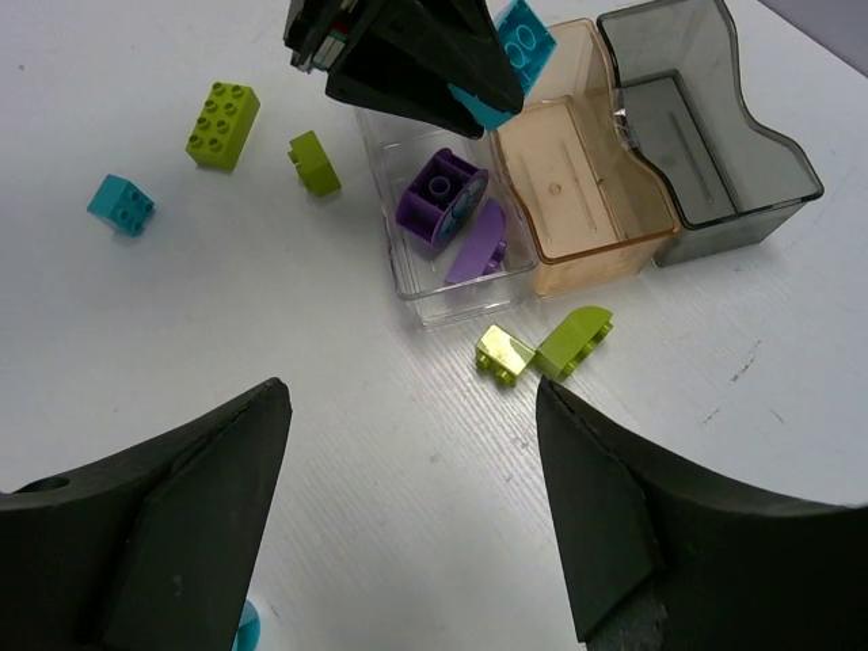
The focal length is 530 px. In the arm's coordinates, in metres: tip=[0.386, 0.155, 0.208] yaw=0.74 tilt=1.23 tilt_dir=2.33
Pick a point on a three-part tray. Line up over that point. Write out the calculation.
Three-part tray: at (758, 190)
Spot straight below the gripper: (445, 464)
Offset right in the picture: about 0.207 m
Offset up in the picture: about 0.171 m
Picture right, in the arm's axes = (cos(yaw), sin(yaw)) = (cos(0.74), sin(0.74)) = (0.738, 0.674)
Picture up, in the arm's axes = (-sin(yaw), cos(yaw)) = (-0.674, 0.738)
Move = offset right * picture right + offset up * picture up = 0.207 * (0.738, 0.674) + 0.171 * (-0.674, 0.738) = (0.038, 0.266) m
New position = tip + move = (0.386, 0.155) + (0.038, 0.266) = (0.424, 0.421) m
Length of the move = sqrt(0.038^2 + 0.266^2) = 0.269 m
Lined up already (within 0.02 m)? 0.269 >= 0.02, so no
